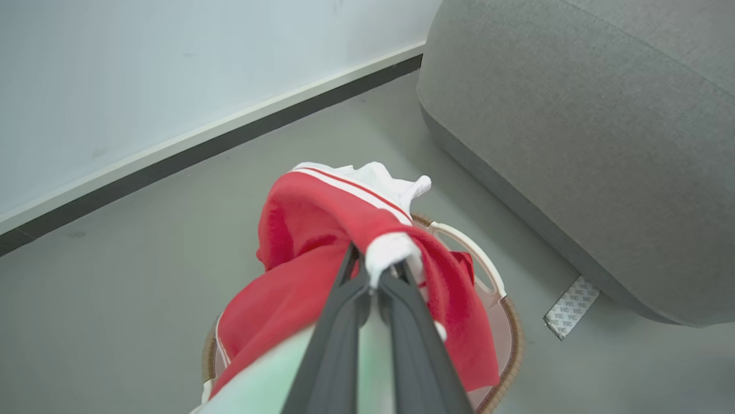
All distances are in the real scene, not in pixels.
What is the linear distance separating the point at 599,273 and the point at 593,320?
10.1 centimetres

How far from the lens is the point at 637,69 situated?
0.261 m

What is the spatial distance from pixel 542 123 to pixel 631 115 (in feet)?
0.290

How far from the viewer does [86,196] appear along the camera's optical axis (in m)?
0.477

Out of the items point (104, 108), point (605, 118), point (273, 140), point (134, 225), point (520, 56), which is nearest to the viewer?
point (605, 118)

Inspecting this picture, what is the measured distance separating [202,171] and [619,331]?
2.578ft

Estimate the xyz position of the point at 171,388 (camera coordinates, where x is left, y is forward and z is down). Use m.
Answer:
(0.262, 0.362, 0.228)

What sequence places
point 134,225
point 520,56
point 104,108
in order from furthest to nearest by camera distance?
1. point 134,225
2. point 104,108
3. point 520,56

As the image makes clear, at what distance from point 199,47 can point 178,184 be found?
0.249 meters

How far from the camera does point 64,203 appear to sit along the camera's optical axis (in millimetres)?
464

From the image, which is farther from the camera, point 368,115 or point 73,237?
point 368,115

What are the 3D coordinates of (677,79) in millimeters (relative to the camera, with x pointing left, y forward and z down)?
(-290, 244, -130)

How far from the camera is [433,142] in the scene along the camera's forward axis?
618mm

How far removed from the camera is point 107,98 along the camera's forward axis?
1.348 ft

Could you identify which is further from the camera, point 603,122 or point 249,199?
point 249,199

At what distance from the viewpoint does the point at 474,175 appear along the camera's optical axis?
0.514 meters

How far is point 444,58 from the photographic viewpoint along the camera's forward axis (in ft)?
1.395

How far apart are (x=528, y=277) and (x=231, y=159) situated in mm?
602

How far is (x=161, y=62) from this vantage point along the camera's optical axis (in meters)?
0.420

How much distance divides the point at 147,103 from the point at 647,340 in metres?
0.887

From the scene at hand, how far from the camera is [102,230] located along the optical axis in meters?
0.474

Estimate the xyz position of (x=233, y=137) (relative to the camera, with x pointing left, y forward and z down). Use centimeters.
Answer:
(27.8, 58.0, -17.0)

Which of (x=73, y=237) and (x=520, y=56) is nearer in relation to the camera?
(x=520, y=56)
